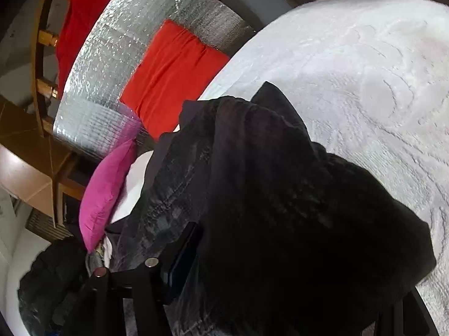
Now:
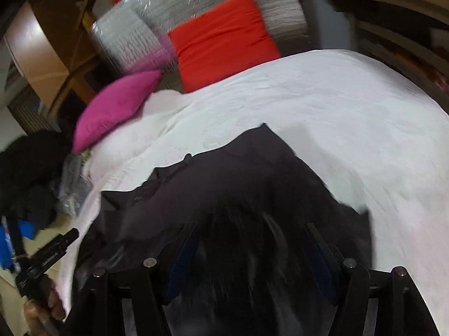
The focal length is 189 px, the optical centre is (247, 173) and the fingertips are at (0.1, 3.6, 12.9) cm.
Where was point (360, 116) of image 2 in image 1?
[343, 48]
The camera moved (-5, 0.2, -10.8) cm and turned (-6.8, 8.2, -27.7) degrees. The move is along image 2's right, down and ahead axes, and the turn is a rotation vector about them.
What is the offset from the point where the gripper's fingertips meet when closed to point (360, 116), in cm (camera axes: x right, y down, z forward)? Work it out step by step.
Match in image 1: (343, 48)
Lens distortion: large, but it has little effect on this depth
Corrected for the turn = (343, 48) rotated by (6.8, -8.2, 27.7) degrees = (368, 80)
Disparity in y = 80 - 116 = -36 px
Pixels from centre = 80 - 173 = -93 px
Depth = (focal length * move down - pixels from centre * move ahead) / disparity = (189 * 0.2 - (-93) * (-10.8)) / (-36) = (37.8 - 1004.4) / (-36) = -966.6 / (-36) = 26.9 cm
Right of the camera ≈ 19.2 cm
Down from the camera ≈ -9.8 cm
Offset = (right, down, depth) - fingertips = (19.2, -9.8, 26.9) - (0.1, 3.6, 12.9) = (19.1, -13.4, 14.0) cm
Would the fingertips close on that exact spot? no
